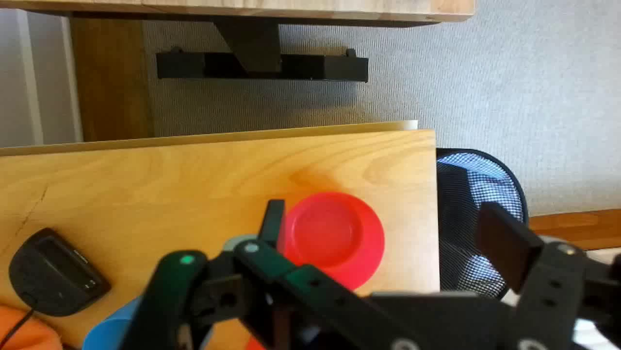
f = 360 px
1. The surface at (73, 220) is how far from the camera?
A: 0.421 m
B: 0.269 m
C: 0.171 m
A
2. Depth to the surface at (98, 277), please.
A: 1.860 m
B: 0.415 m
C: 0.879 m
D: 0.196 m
B
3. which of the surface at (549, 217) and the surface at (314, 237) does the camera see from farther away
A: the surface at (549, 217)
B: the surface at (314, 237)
A
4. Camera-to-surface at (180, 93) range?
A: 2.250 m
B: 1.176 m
B
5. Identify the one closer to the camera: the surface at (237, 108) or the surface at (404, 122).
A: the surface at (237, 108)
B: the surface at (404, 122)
B
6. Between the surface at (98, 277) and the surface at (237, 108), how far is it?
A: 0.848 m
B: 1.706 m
A
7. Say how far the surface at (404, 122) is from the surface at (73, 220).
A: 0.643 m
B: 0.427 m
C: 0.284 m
B
